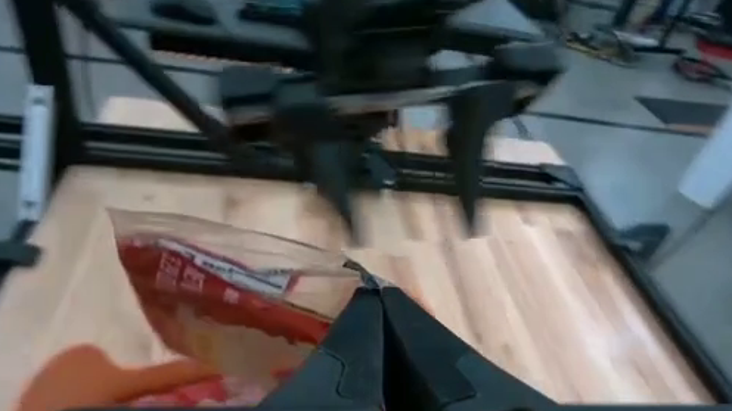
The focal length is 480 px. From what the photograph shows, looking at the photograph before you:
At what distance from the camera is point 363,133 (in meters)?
0.263

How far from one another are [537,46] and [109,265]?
444 mm

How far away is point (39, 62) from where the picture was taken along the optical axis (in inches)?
19.95

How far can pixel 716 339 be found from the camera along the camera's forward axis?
186.0 cm

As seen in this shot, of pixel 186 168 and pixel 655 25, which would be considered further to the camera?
pixel 655 25

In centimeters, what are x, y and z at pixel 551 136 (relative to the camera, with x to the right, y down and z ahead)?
(110.0, -41.1, 292.7)

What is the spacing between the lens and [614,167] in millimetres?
2779

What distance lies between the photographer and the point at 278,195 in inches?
24.56

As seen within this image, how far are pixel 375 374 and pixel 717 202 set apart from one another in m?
3.149

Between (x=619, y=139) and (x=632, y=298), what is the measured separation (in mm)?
2816

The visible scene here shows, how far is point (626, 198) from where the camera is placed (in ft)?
8.355

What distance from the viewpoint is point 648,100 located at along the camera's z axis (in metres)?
3.650

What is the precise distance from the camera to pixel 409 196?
2.238 feet

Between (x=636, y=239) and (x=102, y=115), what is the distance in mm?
774

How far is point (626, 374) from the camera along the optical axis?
51.6 centimetres

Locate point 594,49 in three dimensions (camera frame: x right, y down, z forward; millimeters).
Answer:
(1968, -1352, 4287)

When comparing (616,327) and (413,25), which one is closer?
(413,25)

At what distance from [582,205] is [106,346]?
0.666 meters

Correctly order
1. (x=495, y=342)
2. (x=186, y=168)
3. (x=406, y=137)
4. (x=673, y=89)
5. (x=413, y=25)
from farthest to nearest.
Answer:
(x=673, y=89) → (x=406, y=137) → (x=186, y=168) → (x=495, y=342) → (x=413, y=25)

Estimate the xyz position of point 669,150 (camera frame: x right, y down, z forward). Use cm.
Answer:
(189.0, -33.8, 309.2)

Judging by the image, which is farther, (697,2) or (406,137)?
(697,2)

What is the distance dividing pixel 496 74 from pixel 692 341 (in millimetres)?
484

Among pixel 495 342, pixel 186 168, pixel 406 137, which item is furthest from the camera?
pixel 406 137
